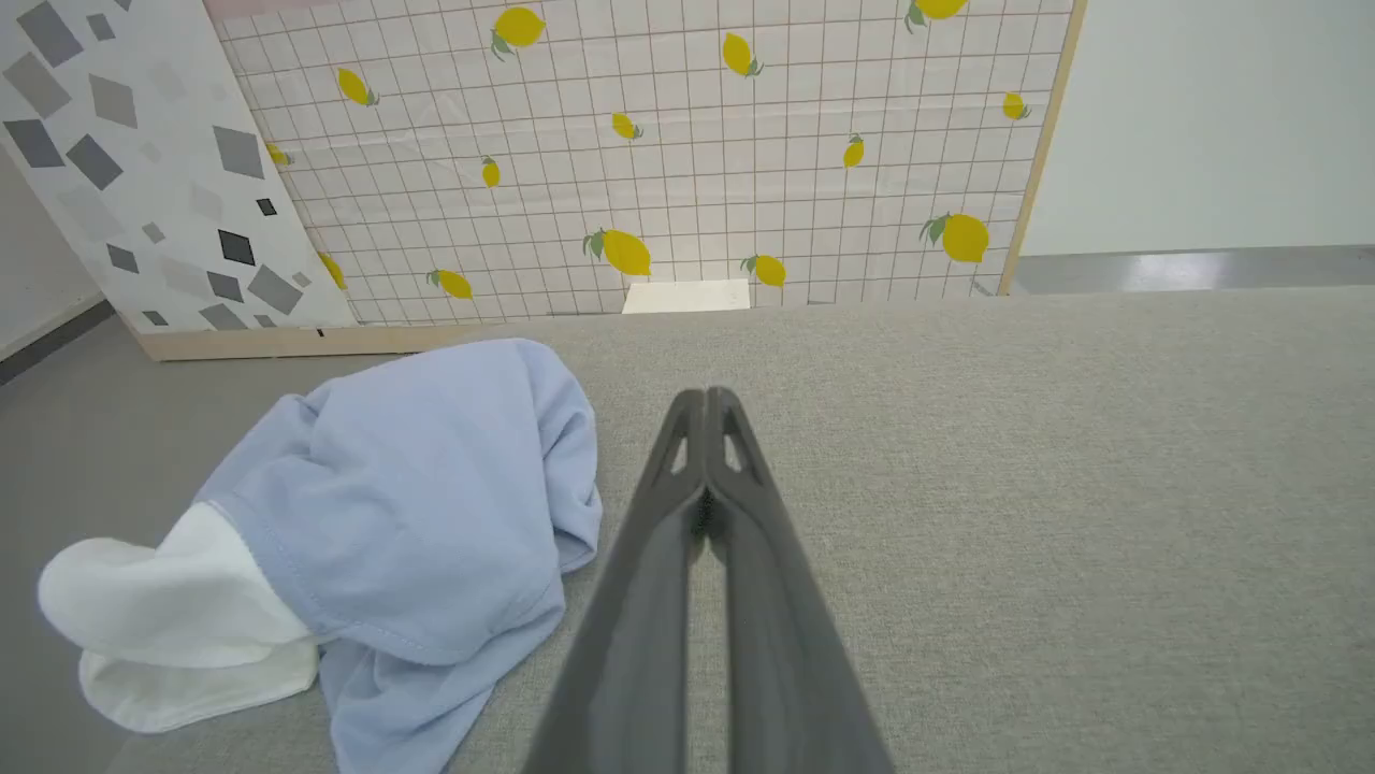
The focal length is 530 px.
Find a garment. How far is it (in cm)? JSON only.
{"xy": [419, 505], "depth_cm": 19.9}
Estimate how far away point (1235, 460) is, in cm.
26.5
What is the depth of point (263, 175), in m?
0.884
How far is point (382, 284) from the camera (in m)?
1.018
